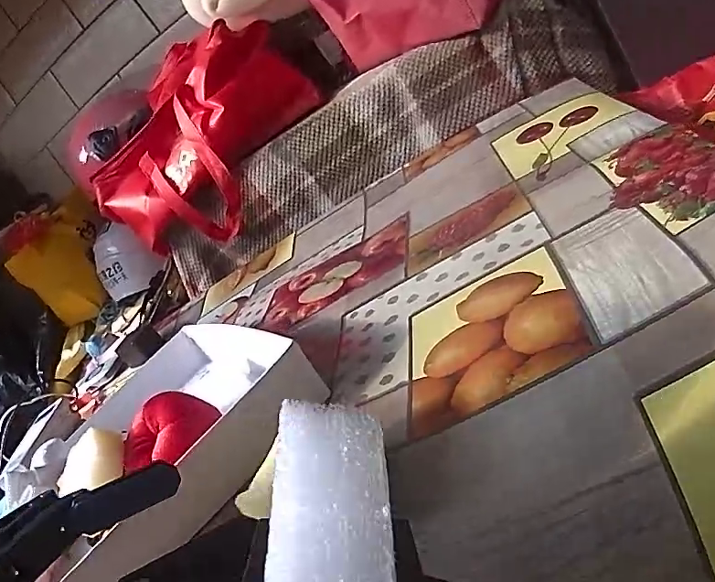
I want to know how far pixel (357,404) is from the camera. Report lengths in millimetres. Its depth is about 313 mm.
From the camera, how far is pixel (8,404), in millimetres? Approximately 1091 mm.
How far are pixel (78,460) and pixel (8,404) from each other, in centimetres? Looks like 100 cm.
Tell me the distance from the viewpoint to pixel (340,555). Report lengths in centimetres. About 9 cm.
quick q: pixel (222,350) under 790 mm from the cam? Yes.
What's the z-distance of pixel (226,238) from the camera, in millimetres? I'd estimate 884 mm.
